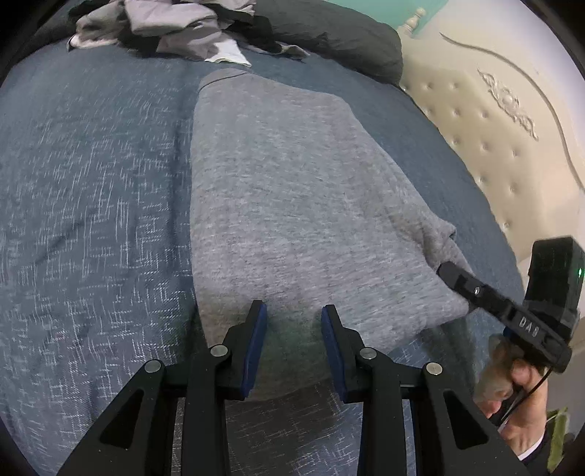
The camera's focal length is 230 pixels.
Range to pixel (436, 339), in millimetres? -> 210 mm
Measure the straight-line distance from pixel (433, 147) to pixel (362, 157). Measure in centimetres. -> 60.9 cm
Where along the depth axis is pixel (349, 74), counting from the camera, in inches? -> 22.9 in
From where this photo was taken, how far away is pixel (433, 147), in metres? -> 0.584 m
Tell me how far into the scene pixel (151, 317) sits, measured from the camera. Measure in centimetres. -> 11.3 cm
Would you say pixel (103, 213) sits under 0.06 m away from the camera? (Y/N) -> N
